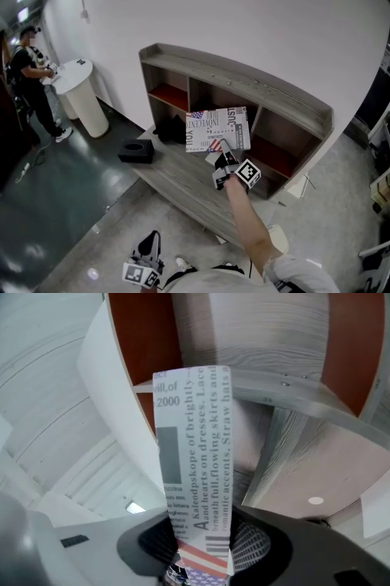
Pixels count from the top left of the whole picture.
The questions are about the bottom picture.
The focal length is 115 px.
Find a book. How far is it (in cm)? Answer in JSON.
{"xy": [192, 449], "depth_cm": 6.2}
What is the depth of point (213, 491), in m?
0.067
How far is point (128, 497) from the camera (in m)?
2.015
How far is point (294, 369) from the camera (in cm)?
13.3
